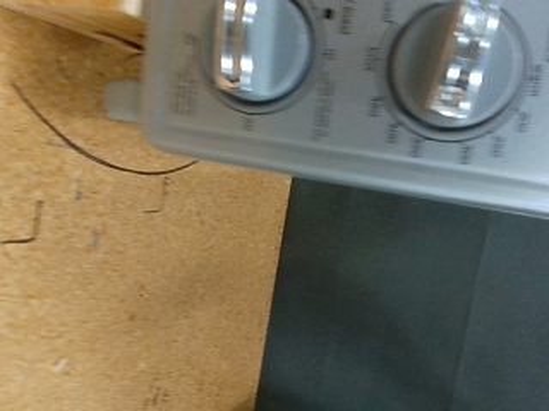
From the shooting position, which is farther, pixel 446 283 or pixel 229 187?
pixel 446 283

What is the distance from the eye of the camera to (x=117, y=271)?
1.016 feet

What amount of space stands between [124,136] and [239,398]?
1.091 ft

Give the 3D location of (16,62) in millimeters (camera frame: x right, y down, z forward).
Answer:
(-112, -59, 222)

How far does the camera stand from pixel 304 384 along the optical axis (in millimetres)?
561

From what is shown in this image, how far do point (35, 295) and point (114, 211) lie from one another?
6.3 centimetres

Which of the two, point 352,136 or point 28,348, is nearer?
point 352,136

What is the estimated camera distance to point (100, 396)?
316 mm

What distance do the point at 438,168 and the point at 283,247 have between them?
0.403 meters

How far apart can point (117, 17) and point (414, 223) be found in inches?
14.48

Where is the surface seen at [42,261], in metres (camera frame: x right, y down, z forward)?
(-0.116, 0.028, 0.254)

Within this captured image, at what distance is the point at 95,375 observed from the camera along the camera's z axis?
30.8 cm

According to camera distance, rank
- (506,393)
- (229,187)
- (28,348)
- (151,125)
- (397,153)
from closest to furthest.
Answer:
1. (397,153)
2. (151,125)
3. (28,348)
4. (229,187)
5. (506,393)

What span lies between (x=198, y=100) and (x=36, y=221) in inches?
4.67

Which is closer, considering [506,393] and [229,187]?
[229,187]

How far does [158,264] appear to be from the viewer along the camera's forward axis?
348mm

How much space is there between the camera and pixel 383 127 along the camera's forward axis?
0.534 feet

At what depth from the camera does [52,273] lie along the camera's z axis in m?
0.263

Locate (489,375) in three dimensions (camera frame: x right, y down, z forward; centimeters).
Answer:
(19.1, 16.0, 48.9)

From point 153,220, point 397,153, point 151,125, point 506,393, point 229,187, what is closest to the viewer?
point 397,153

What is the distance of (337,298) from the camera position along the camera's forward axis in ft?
1.766

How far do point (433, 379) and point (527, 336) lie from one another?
0.320 ft

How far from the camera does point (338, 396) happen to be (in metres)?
0.550
